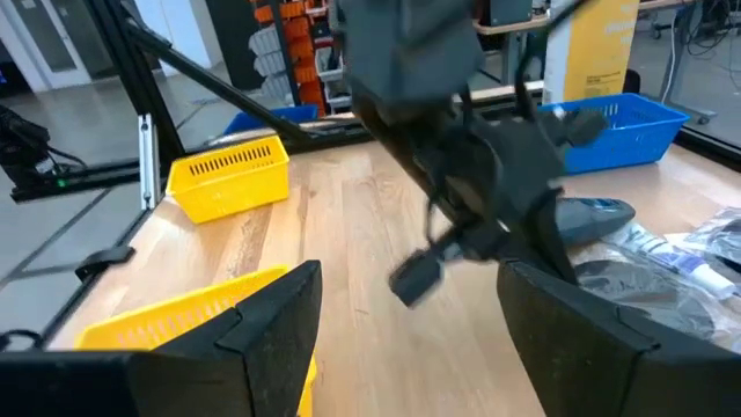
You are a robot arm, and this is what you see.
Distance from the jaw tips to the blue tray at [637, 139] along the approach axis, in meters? Approx. 0.330 meters.
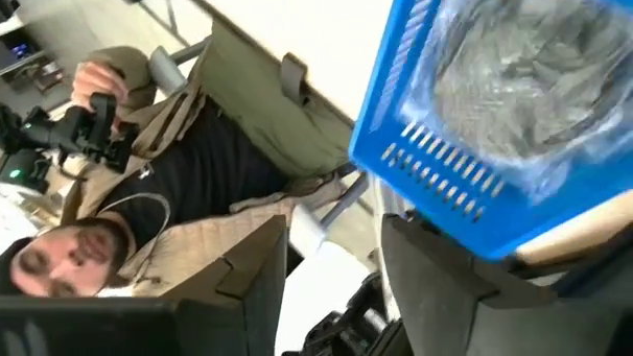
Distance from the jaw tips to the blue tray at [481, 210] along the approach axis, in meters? Approx. 0.101 meters.
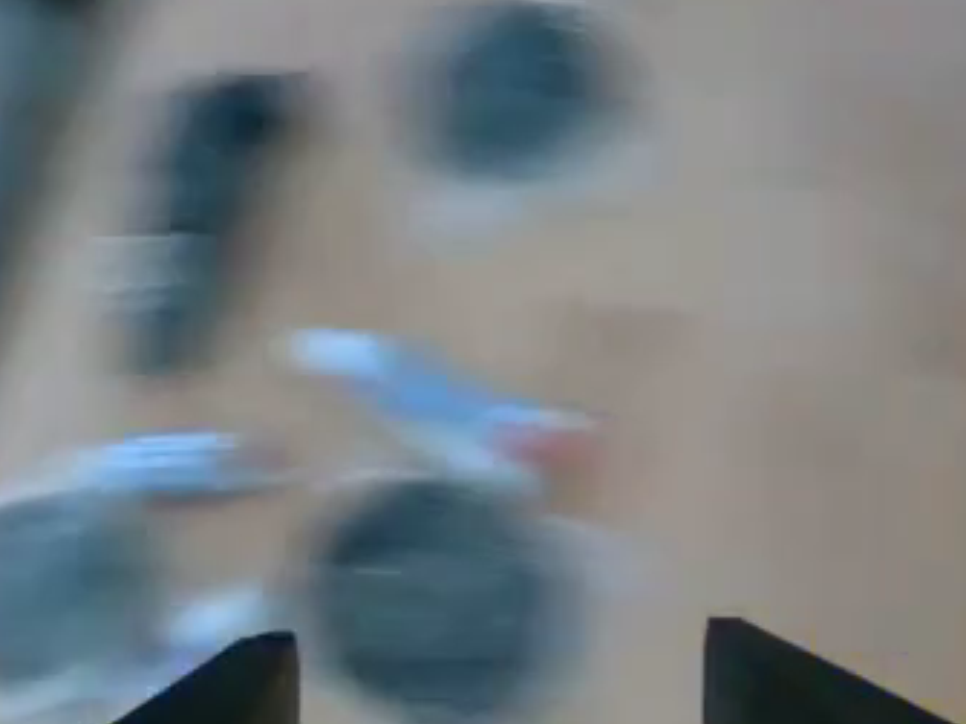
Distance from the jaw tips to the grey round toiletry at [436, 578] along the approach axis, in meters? Approx. 0.193 meters.
